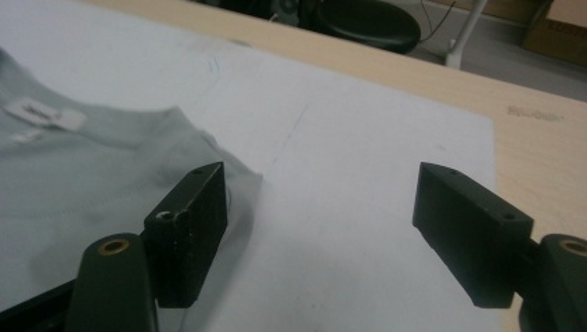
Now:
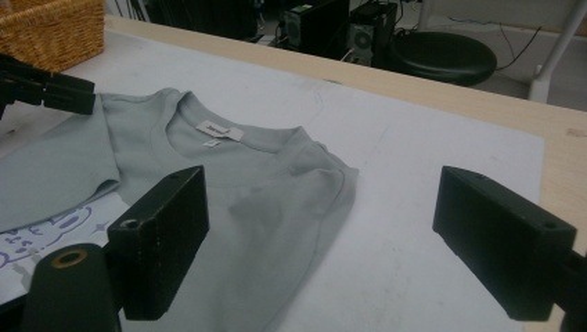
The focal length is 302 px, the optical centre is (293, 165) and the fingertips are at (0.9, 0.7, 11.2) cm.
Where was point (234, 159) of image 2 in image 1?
[66, 163]
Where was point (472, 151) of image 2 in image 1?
[414, 138]
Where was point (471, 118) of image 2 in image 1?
[410, 93]
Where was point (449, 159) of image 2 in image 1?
[387, 151]
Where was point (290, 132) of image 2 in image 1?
[160, 115]
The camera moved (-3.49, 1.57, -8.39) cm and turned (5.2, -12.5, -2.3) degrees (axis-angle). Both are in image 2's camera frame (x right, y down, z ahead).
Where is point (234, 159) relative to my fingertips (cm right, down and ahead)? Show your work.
In image 1: (66, 163)
Lens distortion: small
With the camera's turn undone = (66, 163) rotated by (-5.2, 12.5, 2.3) degrees = (155, 182)
Shift in x = 155 - 234 = -79 px
Pixels from centre = 155 - 293 = -138 px
Depth = (focal length · move right - pixels from centre · move ahead) / shift = (302 · (-3.49) - (-138) · (-8.39)) / (-79) = (-1053.98 - 1157.82) / (-79) = -2211.8 / (-79) = 28.0 cm
Right of the camera = (x - centre x) · depth / focal length = (234 - 293) · 28.0 / 302 = -5.5 cm
Down from the camera = (y - centre y) · depth / focal length = (159 - 165) · 28.0 / 302 = -0.6 cm
Offset = (right, down, depth) - fingertips = (-5.5, -0.6, 28.0) - (0.9, 0.7, 11.2) = (-6.4, -1.3, 16.8) cm
Would closing now pinch that exact spot? no
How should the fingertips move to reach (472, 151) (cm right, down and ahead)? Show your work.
In image 1: (414, 138)
Lens distortion: small
With the camera's turn undone = (414, 138) rotated by (-5.2, 12.5, 2.3) degrees = (499, 171)
Shift in x = 499 - 472 = 27 px
Pixels from centre = 499 - 293 = 206 px
Depth = (focal length · move right - pixels from centre · move ahead) / shift = (302 · (-3.49) - 206 · (-8.39)) / 27 = (-1053.98 - (-1728.34)) / 27 = 674.36 / 27 = 25.0 cm
Right of the camera ≈ 15.0 cm
Down from the camera ≈ -1.2 cm
Offset = (right, down, depth) - fingertips = (15.0, -1.2, 25.0) - (0.9, 0.7, 11.2) = (14.1, -1.9, 13.8) cm
Would closing now pinch that exact spot? no
